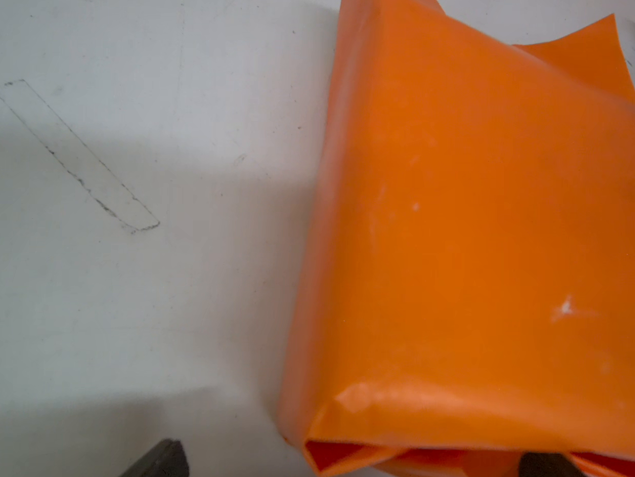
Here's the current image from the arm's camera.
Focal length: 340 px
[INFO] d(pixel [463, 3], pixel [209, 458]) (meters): 0.372
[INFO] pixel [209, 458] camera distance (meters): 0.118
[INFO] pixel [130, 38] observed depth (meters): 0.197
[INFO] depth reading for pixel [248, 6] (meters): 0.232
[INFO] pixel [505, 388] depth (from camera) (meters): 0.079
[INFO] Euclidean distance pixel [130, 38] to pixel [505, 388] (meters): 0.226
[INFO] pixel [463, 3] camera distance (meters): 0.311
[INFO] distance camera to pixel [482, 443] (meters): 0.077
